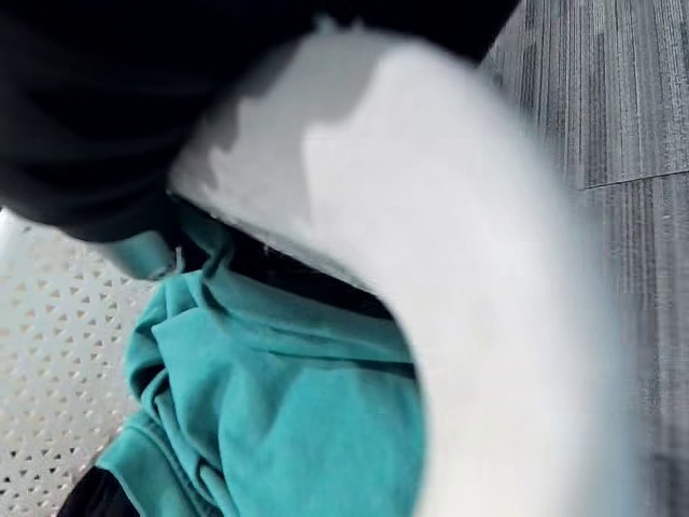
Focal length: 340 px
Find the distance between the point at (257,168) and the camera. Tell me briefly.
8.0 cm or so.
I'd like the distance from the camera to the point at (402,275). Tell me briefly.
Maybe 7.4 cm.
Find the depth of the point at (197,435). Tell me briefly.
13.7 cm or so.
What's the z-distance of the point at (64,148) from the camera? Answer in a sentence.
That's 6.2 cm.
